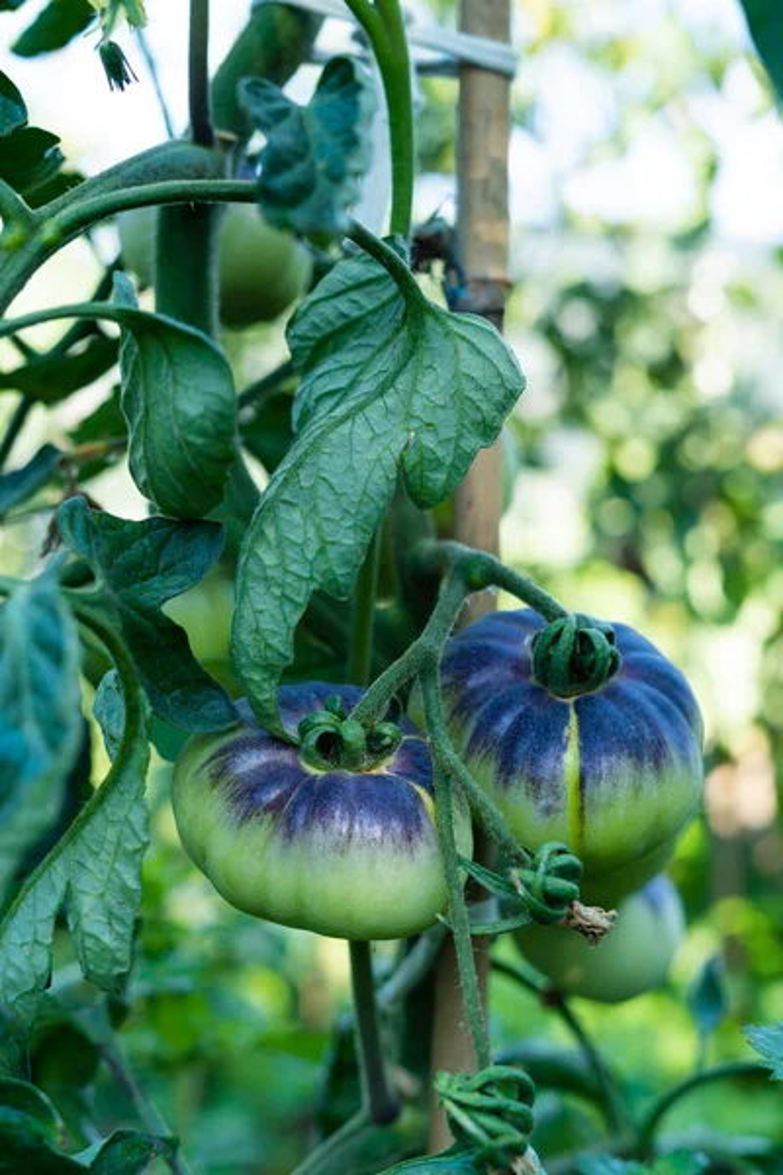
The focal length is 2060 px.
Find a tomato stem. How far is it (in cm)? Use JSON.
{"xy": [370, 1038], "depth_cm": 60.7}
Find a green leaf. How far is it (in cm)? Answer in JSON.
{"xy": [363, 449], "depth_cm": 49.7}
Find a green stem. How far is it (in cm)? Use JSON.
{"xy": [457, 893], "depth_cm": 47.8}
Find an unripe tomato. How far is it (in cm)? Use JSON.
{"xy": [314, 827], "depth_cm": 48.4}
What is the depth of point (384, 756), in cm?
50.8
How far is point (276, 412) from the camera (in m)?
0.703
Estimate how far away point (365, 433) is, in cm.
49.8
